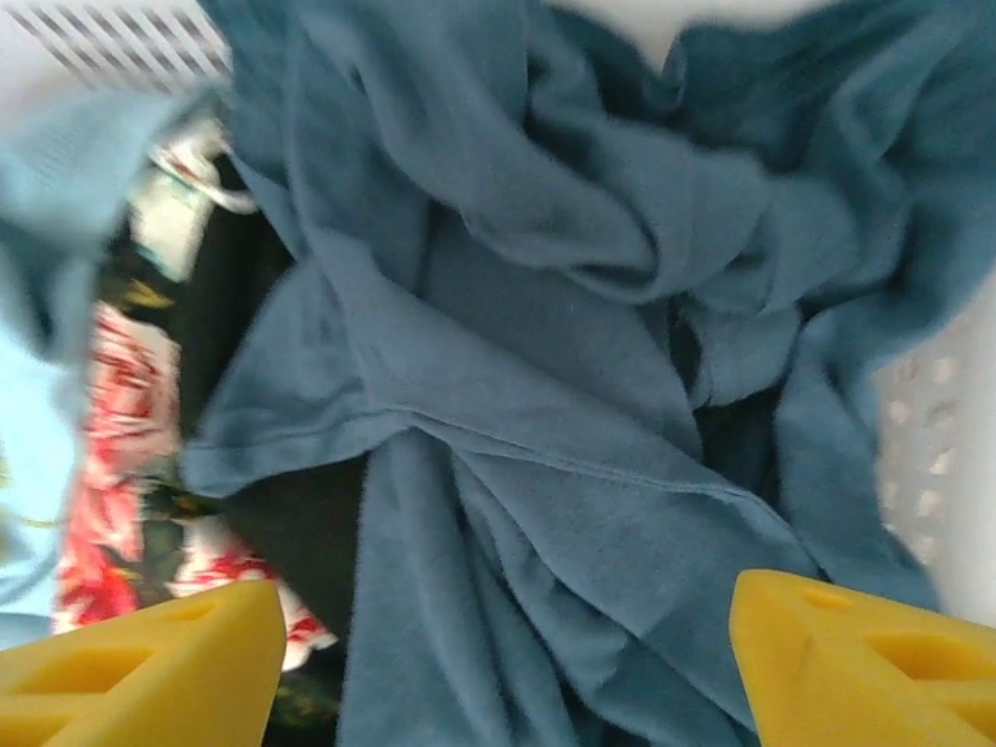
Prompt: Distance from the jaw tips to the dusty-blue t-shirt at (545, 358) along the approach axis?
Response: About 7.7 cm.

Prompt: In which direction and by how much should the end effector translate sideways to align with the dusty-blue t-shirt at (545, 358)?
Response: I'd say 1.1 cm right.

